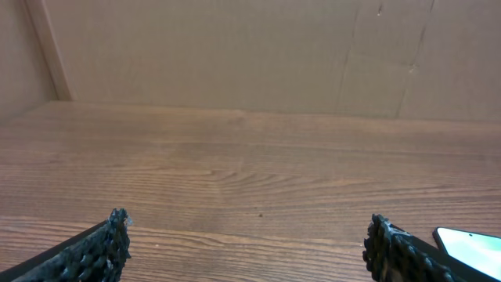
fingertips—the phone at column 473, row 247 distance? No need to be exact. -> roughly 13 in
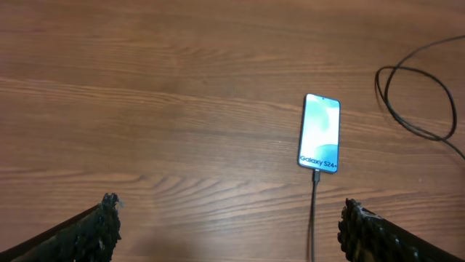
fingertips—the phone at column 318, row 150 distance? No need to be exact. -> roughly 15 in
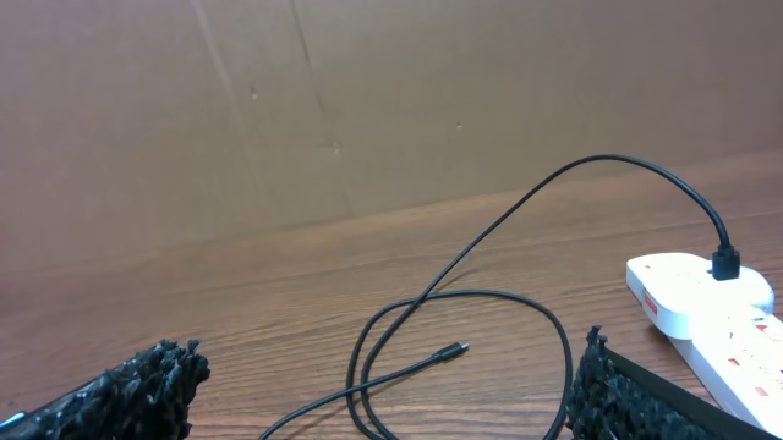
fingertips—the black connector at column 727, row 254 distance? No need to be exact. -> roughly 11 in
